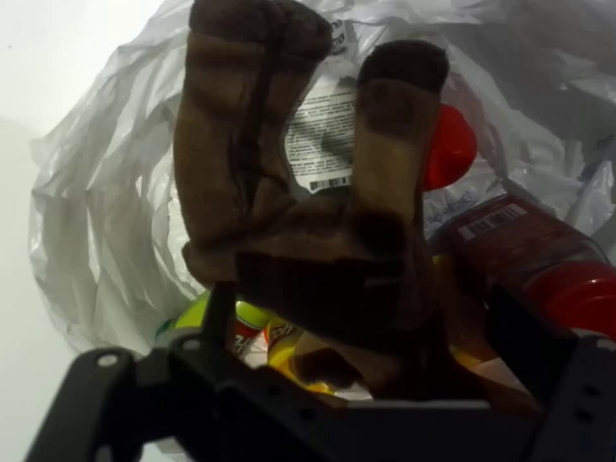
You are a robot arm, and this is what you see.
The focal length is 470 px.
| camera-to-spot at column 51, row 85 distance | 25.0 centimeters |
| nearest pick (the spot at column 575, row 348, the spot at column 238, row 136) | the spot at column 575, row 348 |
| viewer distance to the spot at column 588, row 96 | 21.7 centimeters |
| real distance the spot at column 238, row 136 to the spot at column 588, row 96 | 16.0 centimeters |
| 3D distance between the spot at column 108, row 333 and the spot at column 575, row 348 | 20.2 centimeters |
